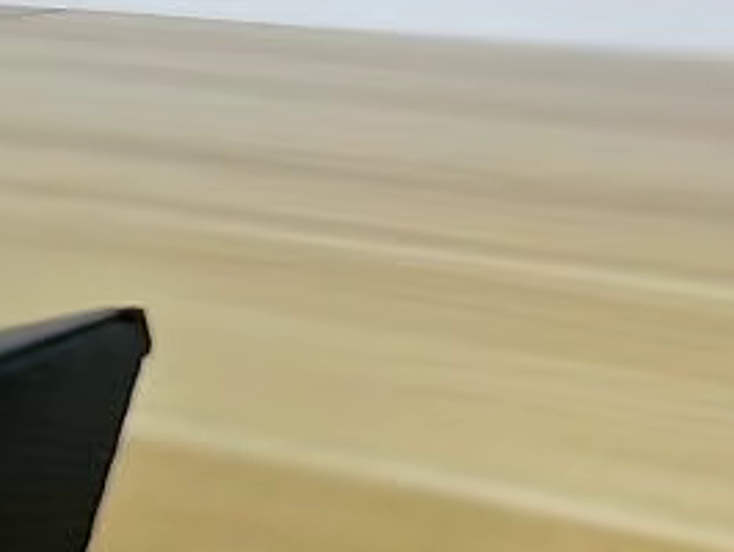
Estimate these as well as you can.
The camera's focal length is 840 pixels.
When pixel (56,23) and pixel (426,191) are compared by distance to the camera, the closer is pixel (426,191).
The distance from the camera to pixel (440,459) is 194 mm.
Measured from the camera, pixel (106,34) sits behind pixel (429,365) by 445 mm.
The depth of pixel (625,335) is 240 mm.
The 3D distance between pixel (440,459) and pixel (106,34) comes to 584 mm.
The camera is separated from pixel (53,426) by 80 mm.
